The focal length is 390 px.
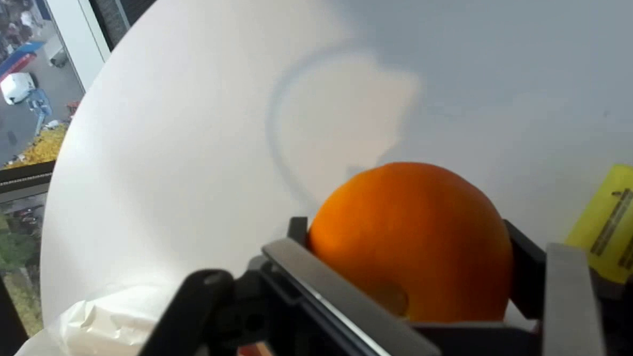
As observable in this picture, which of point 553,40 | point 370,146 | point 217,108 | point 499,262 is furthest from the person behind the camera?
point 217,108

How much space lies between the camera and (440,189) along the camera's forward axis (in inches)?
4.98

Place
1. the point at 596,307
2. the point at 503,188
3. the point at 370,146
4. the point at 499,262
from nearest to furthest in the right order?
1. the point at 596,307
2. the point at 499,262
3. the point at 503,188
4. the point at 370,146

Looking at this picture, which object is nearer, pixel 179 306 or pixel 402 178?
pixel 179 306

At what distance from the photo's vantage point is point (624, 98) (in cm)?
17.3

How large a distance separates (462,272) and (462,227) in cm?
1.4

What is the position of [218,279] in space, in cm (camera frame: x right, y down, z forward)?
(-2.6, 2.7, 10.5)

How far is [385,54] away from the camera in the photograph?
0.718ft

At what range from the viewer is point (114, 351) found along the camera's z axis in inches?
13.36

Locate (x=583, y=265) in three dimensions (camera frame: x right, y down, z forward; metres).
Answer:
(0.079, 0.026, 0.114)

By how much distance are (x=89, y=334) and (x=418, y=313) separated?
1.086 ft

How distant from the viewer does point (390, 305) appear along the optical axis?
0.112 meters

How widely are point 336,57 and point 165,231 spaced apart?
0.214 meters

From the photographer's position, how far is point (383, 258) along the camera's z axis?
116 millimetres

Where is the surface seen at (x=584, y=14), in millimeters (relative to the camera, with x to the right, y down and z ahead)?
(120, -73, 173)

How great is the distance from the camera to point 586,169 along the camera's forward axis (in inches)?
7.32

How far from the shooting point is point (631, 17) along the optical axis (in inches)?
6.52

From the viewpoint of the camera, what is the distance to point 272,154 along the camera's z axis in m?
0.272

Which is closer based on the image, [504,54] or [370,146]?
[504,54]

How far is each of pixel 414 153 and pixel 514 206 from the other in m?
0.060

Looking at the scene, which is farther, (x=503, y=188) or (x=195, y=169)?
(x=195, y=169)

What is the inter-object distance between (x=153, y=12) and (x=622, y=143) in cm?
30.5

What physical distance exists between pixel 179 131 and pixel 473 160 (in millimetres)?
217
